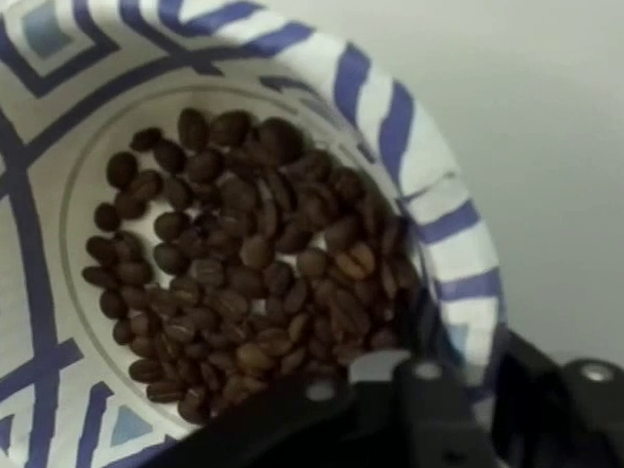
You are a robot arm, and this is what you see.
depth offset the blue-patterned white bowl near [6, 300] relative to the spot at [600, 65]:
26 millimetres
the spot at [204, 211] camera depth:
190 millimetres
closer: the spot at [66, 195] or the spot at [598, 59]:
The spot at [598, 59]
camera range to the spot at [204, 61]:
157 millimetres
